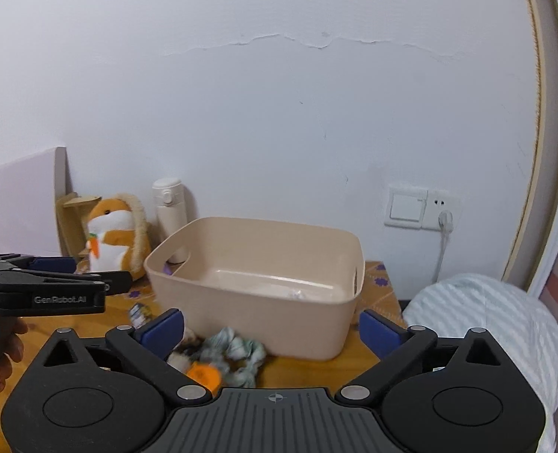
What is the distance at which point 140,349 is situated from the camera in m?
0.071

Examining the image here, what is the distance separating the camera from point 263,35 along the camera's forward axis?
0.437 meters

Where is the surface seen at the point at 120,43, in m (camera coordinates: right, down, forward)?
(-0.350, -0.423, 0.449)

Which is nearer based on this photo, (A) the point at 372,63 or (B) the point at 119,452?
(B) the point at 119,452

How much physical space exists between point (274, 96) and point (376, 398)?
521 millimetres

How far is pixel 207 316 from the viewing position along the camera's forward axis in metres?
0.333

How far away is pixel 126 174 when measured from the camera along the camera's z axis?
22.72 inches

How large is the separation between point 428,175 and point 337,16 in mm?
367

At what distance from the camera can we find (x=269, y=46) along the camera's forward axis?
44.7 centimetres

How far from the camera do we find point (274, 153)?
53.2 cm

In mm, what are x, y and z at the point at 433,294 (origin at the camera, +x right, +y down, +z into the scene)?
(300, 126, 466)

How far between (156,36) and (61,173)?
1.384 ft

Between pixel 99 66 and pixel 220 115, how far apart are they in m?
0.347

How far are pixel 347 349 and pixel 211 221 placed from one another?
1.061 feet

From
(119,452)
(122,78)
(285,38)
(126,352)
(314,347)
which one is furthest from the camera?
(122,78)

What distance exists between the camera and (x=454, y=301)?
0.428m

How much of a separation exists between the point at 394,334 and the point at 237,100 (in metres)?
0.507

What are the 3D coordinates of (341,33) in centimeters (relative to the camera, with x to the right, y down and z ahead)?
(11.7, -36.5, 42.0)

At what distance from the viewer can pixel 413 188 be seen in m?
0.522

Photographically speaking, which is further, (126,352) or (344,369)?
(344,369)

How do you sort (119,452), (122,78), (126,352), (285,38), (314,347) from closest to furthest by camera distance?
(119,452)
(126,352)
(314,347)
(285,38)
(122,78)

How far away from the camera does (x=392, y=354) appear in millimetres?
71

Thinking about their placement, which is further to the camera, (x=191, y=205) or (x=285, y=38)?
(x=191, y=205)
